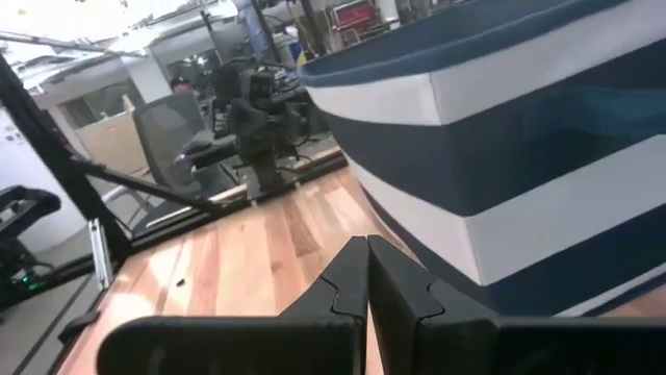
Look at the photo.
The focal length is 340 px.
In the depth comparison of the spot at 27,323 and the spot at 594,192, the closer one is the spot at 594,192.
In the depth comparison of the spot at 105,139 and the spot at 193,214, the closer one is the spot at 193,214.
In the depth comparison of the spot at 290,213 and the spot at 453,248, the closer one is the spot at 453,248.
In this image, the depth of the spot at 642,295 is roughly 0.294m.
